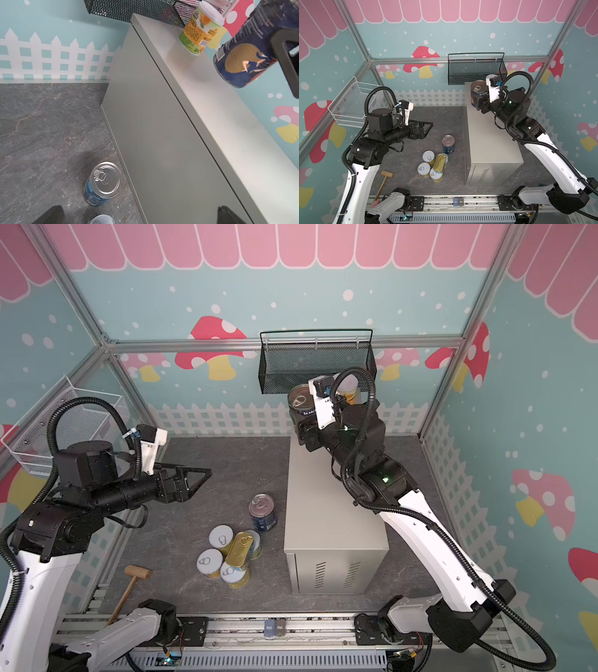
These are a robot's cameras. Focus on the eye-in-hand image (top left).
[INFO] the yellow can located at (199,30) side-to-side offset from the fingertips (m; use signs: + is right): 0.150
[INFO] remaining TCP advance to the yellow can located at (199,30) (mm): 362
